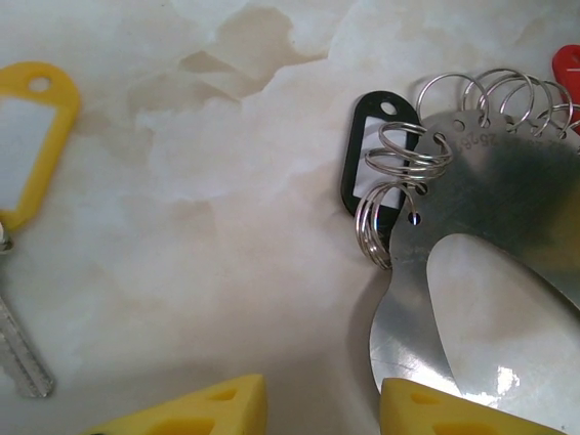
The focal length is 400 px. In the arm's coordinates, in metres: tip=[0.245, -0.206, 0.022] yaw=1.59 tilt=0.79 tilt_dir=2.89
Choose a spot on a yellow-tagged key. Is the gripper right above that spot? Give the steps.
Yellow-tagged key: at (39, 96)
Going straight down, the gripper lands at: (312, 393)
Gap right in the image: about -0.077 m
Gap up in the image: about 0.074 m
Image right, in the arm's axes = (cos(yaw), sin(yaw)) = (cos(1.59), sin(1.59)) = (-0.019, 1.000)
Image up, in the arm's axes = (-sin(yaw), cos(yaw)) = (-1.000, -0.019)
Move = gap right * image right + gap up * image up = -0.077 * (-0.019, 1.000) + 0.074 * (-1.000, -0.019) = (-0.073, -0.078) m
Goal = tip + move = (0.245, -0.206) + (-0.073, -0.078) = (0.172, -0.284) m
Distance to move = sqrt((-0.073)^2 + (-0.078)^2) = 0.107 m
Lined up (within 0.02 m)? 0.107 >= 0.02, so no
